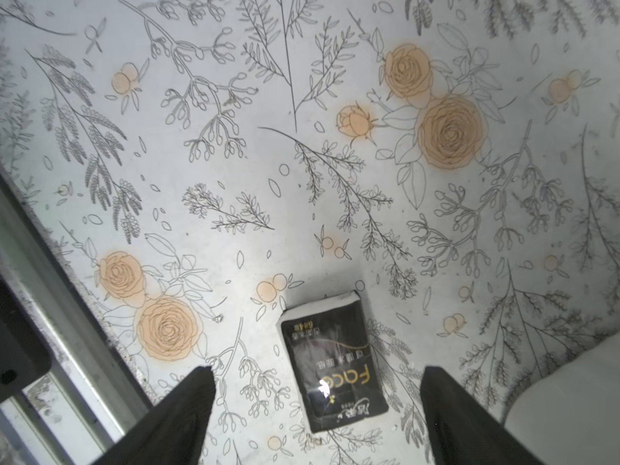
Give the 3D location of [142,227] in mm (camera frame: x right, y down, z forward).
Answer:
(-99, -3, 158)

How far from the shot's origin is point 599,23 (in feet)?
0.46

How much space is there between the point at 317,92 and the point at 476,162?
3.90 inches

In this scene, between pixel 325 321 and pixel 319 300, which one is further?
pixel 319 300

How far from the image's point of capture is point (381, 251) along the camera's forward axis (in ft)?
0.51

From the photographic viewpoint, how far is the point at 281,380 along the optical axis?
0.541 ft

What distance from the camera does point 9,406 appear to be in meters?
0.17

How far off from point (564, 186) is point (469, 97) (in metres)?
0.07

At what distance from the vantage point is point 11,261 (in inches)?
6.04

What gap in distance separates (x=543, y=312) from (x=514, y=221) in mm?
57

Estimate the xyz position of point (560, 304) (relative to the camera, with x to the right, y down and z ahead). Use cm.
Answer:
(15.4, 4.1, 15.5)

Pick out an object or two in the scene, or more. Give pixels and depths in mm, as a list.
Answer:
- black tissue packet [333, 363]: 137 mm
- floral mat [473, 241]: 153 mm

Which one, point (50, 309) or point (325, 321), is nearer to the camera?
point (325, 321)

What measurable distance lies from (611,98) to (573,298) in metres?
0.11

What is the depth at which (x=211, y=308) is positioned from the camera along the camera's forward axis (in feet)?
0.53

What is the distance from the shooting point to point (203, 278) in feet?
0.53

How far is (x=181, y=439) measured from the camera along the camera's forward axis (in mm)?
77
